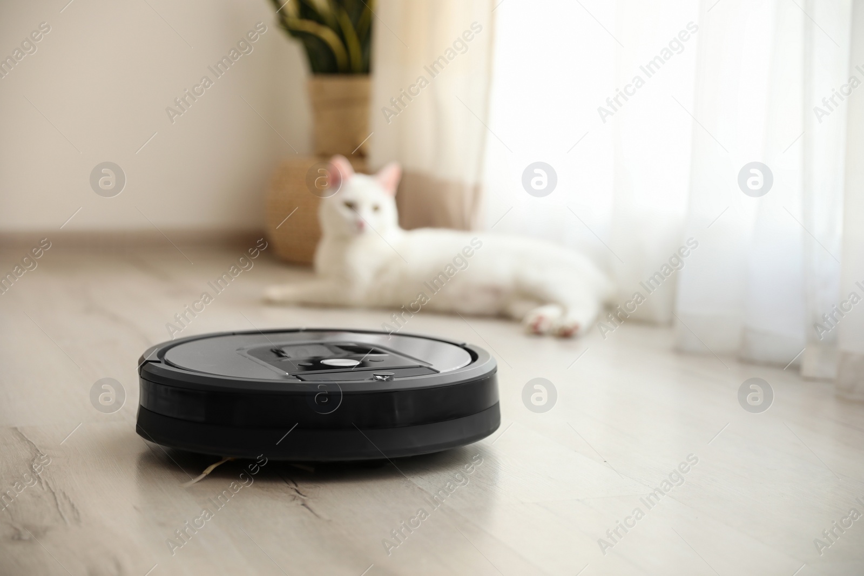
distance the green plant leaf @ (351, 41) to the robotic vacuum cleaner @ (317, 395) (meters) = 1.46
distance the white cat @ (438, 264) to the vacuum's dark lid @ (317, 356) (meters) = 0.65
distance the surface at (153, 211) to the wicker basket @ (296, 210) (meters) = 0.39
